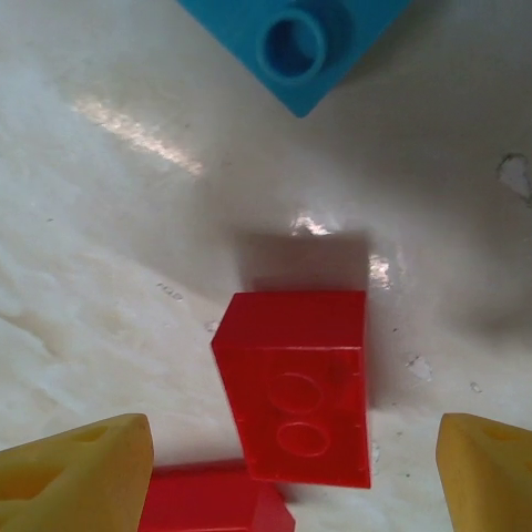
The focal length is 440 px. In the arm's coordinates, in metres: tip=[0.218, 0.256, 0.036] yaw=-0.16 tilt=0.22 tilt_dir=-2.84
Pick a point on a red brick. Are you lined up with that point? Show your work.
Red brick: at (296, 389)
Where the gripper would land: (300, 409)
Error right in the image ≈ -0.001 m
Error up in the image ≈ 0.006 m
Image right, in the arm's axes = (cos(yaw), sin(yaw)) = (cos(-0.16), sin(-0.16)) = (0.987, -0.159)
Image up, in the arm's axes = (-sin(yaw), cos(yaw)) = (0.159, 0.987)
Move = error right * image right + error up * image up = -0.001 * (0.987, -0.159) + 0.006 * (0.159, 0.987) = (0.000, 0.006) m
Target = tip + move = (0.218, 0.256) + (0.000, 0.006) = (0.218, 0.262) m
Distance to move = sqrt(0.000^2 + 0.006^2) = 0.006 m
Lined up (within 0.02 m)? 0.006 < 0.02, so yes
